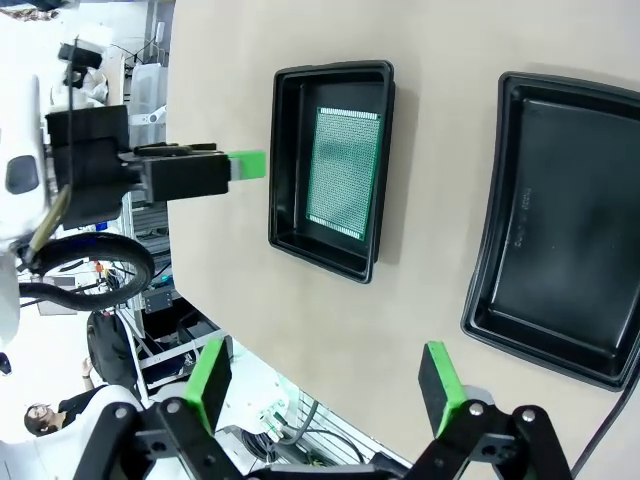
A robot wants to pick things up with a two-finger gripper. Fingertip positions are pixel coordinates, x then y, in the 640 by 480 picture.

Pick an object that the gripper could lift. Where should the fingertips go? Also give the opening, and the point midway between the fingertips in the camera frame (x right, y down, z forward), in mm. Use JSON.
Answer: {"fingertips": [[363, 170], [414, 176]], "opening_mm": 52, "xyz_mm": [59, -66, 301]}

